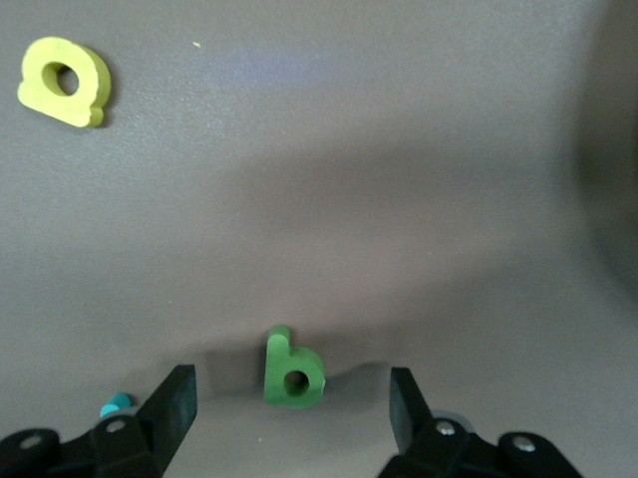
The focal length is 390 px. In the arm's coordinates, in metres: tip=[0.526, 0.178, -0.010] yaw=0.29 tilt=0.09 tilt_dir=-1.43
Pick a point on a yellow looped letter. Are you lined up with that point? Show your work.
Yellow looped letter: pixel (41, 94)
Where the gripper would land: (296, 380)
Offset right in the picture ≈ -0.080 m
Offset up in the picture ≈ 0.114 m
Picture right, in the arm's axes = (cos(yaw), sin(yaw)) = (cos(0.29), sin(0.29)) = (0.958, 0.286)
Picture up, in the arm's axes = (-sin(yaw), cos(yaw)) = (-0.286, 0.958)
Move = offset right * picture right + offset up * picture up = -0.080 * (0.958, 0.286) + 0.114 * (-0.286, 0.958) = (-0.109, 0.086) m
New position = tip + move = (0.526, 0.178) + (-0.109, 0.086) = (0.417, 0.264) m
Length of the move = sqrt((-0.109)^2 + 0.086^2) = 0.139 m
Lined up (within 0.02 m)? 0.139 >= 0.02, so no
